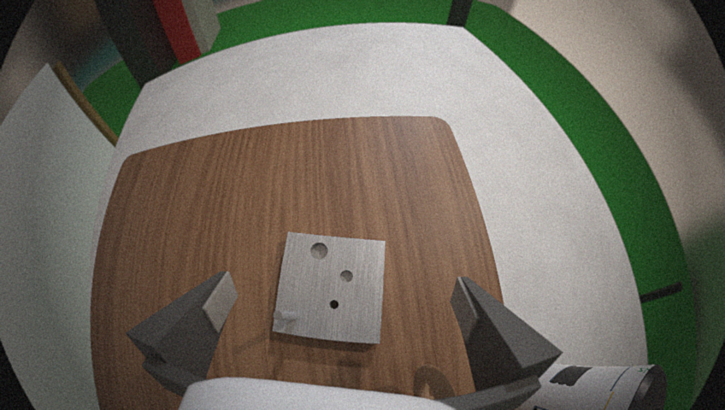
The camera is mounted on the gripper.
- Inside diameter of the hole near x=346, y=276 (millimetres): 9mm
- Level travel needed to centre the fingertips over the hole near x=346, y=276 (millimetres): 16mm
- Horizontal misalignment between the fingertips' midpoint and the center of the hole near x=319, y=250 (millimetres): 38mm
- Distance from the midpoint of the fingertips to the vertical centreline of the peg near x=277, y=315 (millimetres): 35mm
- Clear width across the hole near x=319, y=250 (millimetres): 13mm
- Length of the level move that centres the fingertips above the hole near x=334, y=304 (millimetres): 7mm
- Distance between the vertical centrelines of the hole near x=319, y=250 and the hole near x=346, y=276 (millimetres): 26mm
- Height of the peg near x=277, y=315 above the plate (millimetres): 39mm
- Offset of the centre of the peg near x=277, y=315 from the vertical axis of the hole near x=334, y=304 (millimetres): 28mm
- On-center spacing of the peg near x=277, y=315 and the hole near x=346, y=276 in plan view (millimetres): 45mm
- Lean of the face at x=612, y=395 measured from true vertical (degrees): 0°
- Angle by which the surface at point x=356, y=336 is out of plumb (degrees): 90°
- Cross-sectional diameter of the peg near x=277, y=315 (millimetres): 5mm
